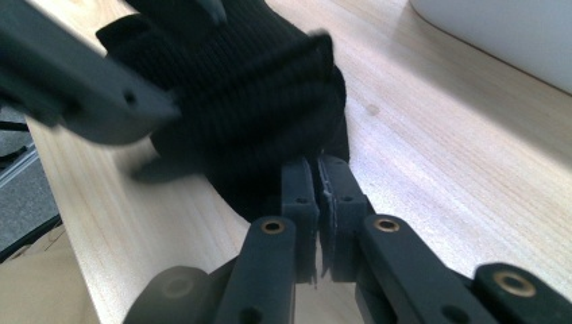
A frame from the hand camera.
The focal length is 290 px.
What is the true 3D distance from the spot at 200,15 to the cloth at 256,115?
Approximately 4.4 cm.
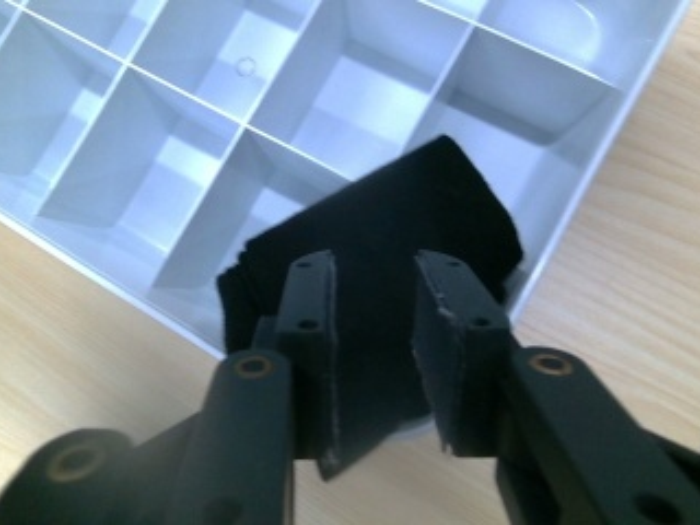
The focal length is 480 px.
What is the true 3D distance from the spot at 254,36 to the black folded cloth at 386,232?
Approximately 16.4 cm.
